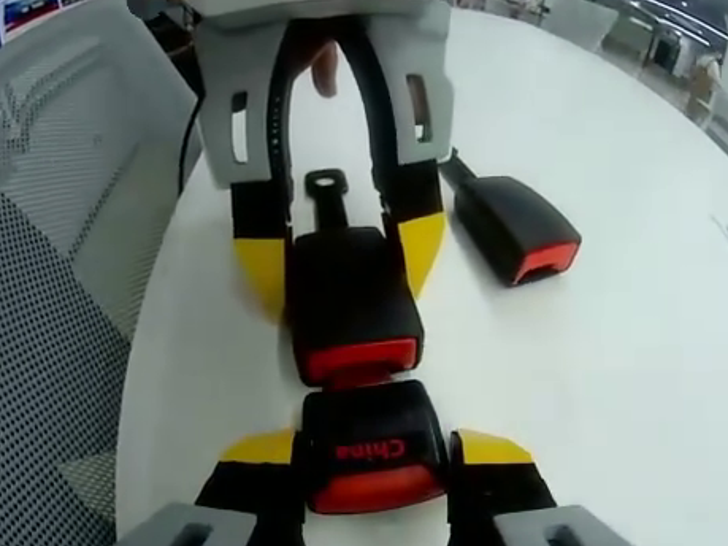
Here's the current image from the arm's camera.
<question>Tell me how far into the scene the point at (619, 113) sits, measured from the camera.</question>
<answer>Roughly 13.9in.</answer>
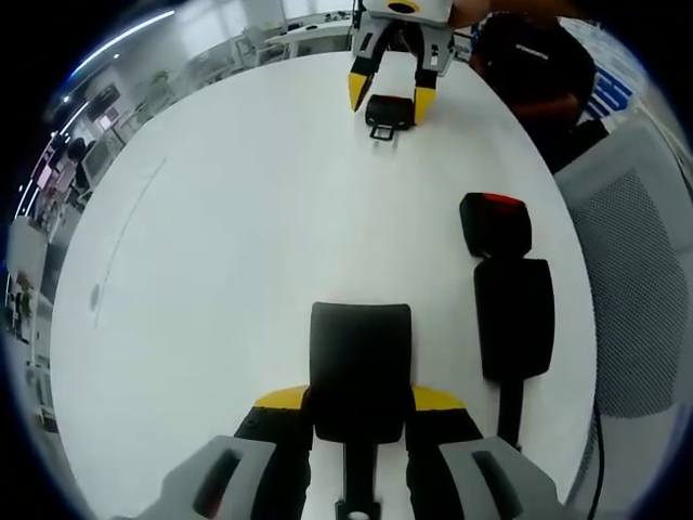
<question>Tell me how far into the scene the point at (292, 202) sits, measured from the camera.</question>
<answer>Roughly 6.7in.</answer>
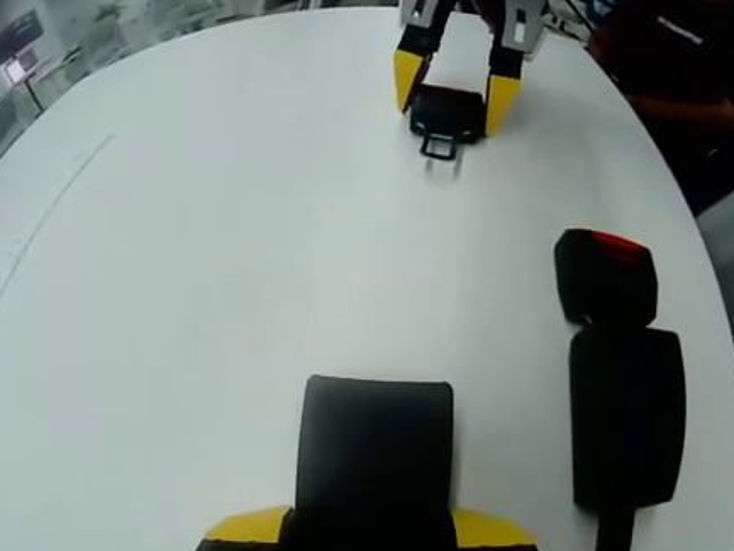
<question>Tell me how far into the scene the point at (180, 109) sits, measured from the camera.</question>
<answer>Roughly 11.2in.</answer>
